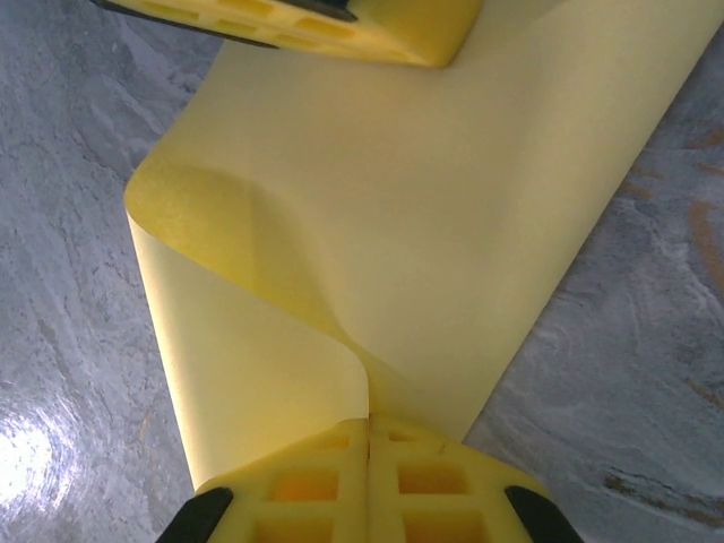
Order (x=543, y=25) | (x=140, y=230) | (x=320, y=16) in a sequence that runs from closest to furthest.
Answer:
(x=320, y=16) → (x=543, y=25) → (x=140, y=230)

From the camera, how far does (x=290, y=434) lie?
106mm

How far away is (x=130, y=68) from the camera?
12.9cm

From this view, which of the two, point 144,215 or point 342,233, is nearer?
point 342,233

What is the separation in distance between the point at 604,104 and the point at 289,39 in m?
0.057

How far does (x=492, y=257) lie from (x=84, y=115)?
0.134 meters

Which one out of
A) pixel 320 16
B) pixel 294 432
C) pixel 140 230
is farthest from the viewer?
pixel 140 230

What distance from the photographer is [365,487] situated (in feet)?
0.211

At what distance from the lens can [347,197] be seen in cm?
9.8

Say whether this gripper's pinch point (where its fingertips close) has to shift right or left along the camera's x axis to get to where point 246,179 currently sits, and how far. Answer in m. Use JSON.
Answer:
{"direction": "left", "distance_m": 0.030}

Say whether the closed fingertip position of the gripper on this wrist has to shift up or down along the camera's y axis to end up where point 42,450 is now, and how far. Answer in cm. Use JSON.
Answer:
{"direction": "down", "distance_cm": 2.6}

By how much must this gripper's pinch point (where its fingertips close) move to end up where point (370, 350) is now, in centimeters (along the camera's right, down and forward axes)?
(0.0, -1.8, 0.3)

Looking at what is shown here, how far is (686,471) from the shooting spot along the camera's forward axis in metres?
0.074

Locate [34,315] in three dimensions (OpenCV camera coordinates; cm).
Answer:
(-11.3, 1.5, 15.0)

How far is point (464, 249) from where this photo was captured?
0.288ft

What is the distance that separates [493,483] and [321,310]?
0.170 feet

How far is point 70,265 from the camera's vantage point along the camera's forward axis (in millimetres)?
142

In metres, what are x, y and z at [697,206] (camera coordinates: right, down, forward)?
(0.056, -0.011, 0.073)

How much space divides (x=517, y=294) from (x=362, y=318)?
0.107 feet

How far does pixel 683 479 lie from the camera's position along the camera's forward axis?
0.074m

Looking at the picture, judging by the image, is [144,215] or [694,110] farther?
[144,215]

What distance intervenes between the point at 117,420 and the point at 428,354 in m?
0.102

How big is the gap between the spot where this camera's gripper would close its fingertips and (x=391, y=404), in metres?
0.009

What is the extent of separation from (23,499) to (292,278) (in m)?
0.138

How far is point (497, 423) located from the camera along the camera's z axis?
0.087 meters

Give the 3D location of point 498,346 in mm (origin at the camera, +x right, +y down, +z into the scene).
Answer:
(26, 15, 86)
